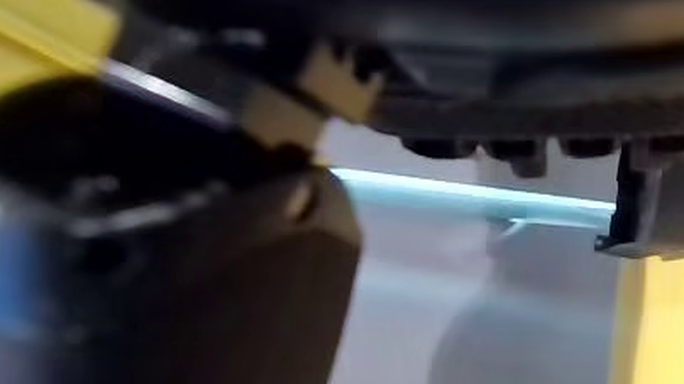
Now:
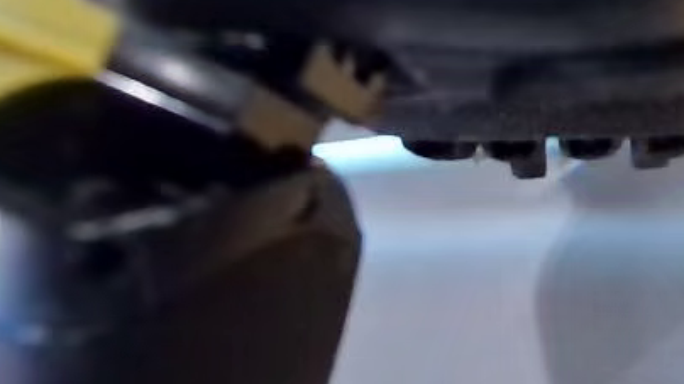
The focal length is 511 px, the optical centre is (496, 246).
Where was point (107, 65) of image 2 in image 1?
on the gripper
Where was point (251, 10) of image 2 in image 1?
on the gripper
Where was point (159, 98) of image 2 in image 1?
moved
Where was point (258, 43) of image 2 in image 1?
on the gripper
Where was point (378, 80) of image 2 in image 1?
on the gripper
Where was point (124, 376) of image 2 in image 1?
on the gripper
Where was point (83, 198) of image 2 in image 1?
on the gripper
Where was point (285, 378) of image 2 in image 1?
on the gripper
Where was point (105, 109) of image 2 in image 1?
on the gripper
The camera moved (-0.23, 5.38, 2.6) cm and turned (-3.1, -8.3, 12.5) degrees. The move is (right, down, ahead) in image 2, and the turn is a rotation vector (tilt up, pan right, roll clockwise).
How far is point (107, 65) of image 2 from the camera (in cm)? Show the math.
Same point in image 1: it moves with the camera, so can't triangulate
Depth by eye ≈ 4.9 cm
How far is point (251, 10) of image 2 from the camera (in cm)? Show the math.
Same point in image 1: it moves with the camera, so can't triangulate
Depth by eye ≈ 4.7 cm
